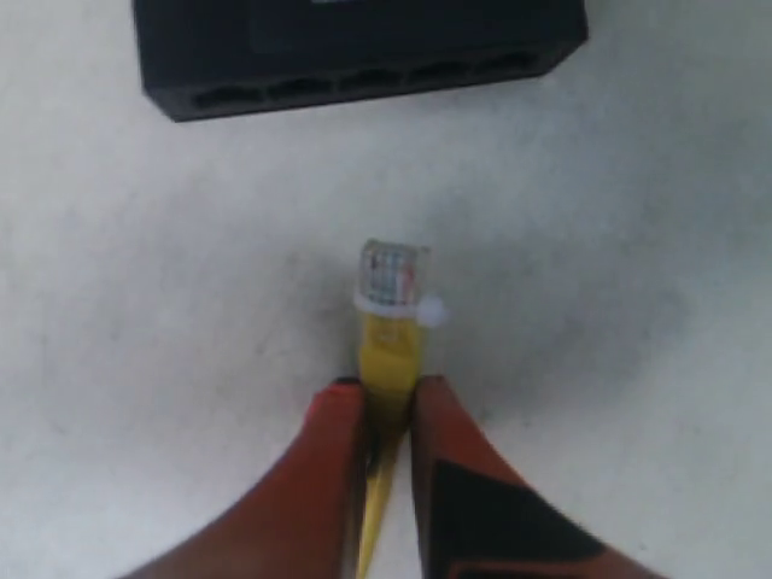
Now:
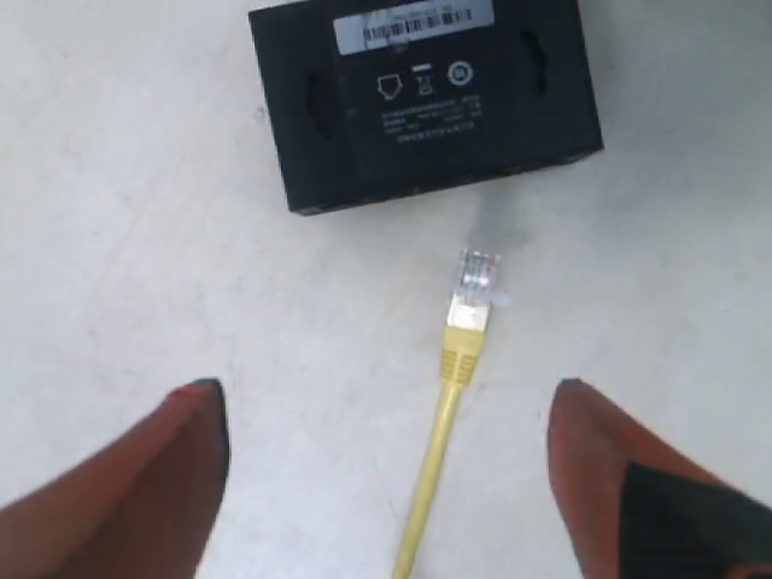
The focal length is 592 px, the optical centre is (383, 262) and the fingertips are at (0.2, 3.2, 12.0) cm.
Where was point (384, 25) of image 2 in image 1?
out of view
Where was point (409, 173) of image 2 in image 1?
[324, 48]
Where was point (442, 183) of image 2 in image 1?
[371, 77]
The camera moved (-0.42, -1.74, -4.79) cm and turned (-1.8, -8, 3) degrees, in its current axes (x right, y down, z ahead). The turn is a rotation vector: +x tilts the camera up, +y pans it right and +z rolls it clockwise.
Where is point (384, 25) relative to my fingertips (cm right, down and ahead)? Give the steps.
Match in image 1: out of view, so can't triangulate
Depth by eye ≈ 15.0 cm
Right of the camera = (x − centre x) × depth ÷ focal length = (384 − 383) × 15.0 ÷ 592 = 0.0 cm
Down from the camera = (y − centre y) × depth ÷ focal length = (25 − 262) × 15.0 ÷ 592 = -6.0 cm
Offset = (right, down, depth) − fingertips = (0.0, -6.0, 15.0) − (0.2, 3.2, 12.0) = (-0.2, -9.2, 3.0) cm
Between the fingers? no
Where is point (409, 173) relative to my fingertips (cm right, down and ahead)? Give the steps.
Match in image 1: (324, 48)
Lens distortion: small
With the camera's turn undone = (324, 48) rotated by (1.8, 8, -3) degrees = (395, 29)
Shift in y = 29 − 173 = -144 px
Pixels from centre = 29 − 262 = -233 px
Depth = (focal length × move down − pixels from centre × move ahead) ÷ shift = (592 × (-1.74) − (-233) × (-4.79)) ÷ (-144) = (-1030.08 − 1116.07) ÷ (-144) = -2146.15 ÷ (-144) = 14.9 cm
Right of the camera = (x − centre x) × depth ÷ focal length = (409 − 383) × 14.9 ÷ 592 = 0.7 cm
Down from the camera = (y − centre y) × depth ÷ focal length = (173 − 262) × 14.9 ÷ 592 = -2.2 cm
Offset = (right, down, depth) − fingertips = (0.7, -2.2, 14.9) − (0.2, 3.2, 12.0) = (0.5, -5.4, 2.9) cm
Between the fingers? no
